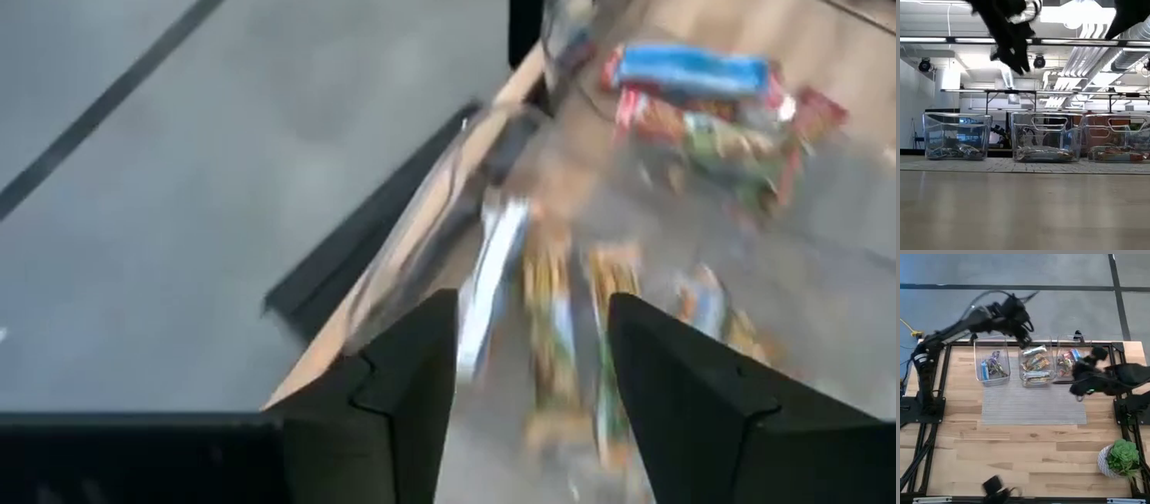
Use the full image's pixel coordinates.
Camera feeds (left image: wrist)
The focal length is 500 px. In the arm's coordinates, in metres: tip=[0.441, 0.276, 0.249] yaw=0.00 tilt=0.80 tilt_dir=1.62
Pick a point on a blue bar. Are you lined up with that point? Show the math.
Blue bar: at (687, 70)
Spot straight below the gripper: (532, 420)
Error right in the image ≈ 0.125 m
Error up in the image ≈ 0.245 m
Image right, in the arm's axes = (cos(yaw), sin(yaw)) = (cos(0.00), sin(0.00)) = (1.000, 0.000)
Image up, in the arm's axes = (-sin(yaw), cos(yaw)) = (0.000, 1.000)
Move = error right * image right + error up * image up = 0.125 * (1.000, 0.000) + 0.245 * (0.000, 1.000) = (0.125, 0.245) m
New position = tip + move = (0.441, 0.276) + (0.125, 0.245) = (0.566, 0.521) m
Distance to move = sqrt(0.125^2 + 0.245^2) = 0.275 m
Lined up (within 0.02 m)? 0.275 >= 0.02, so no
